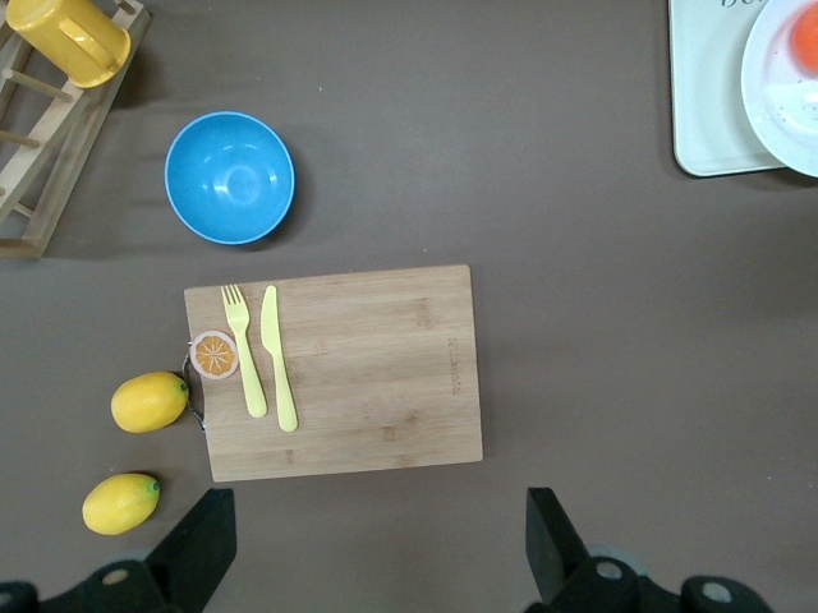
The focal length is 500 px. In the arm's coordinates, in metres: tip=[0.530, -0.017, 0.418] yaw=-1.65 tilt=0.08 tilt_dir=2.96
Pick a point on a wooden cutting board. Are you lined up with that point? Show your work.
Wooden cutting board: pixel (378, 344)
Spot straight below the gripper: (407, 305)
Offset right in the picture: about -0.034 m
Offset up in the picture: about -0.044 m
Picture right, in the arm's axes = (cos(yaw), sin(yaw)) = (cos(-1.65), sin(-1.65)) = (-0.079, -0.997)
Picture up, in the arm's axes = (-sin(yaw), cos(yaw)) = (0.997, -0.079)
Move = offset right * picture right + offset up * picture up = -0.034 * (-0.079, -0.997) + (-0.044) * (0.997, -0.079) = (-0.041, 0.037) m
Goal = tip + move = (0.530, -0.017) + (-0.041, 0.037) = (0.489, 0.020) m
Distance to move = sqrt((-0.041)^2 + 0.037^2) = 0.055 m
Lined up (within 0.02 m)? 0.055 >= 0.02, so no
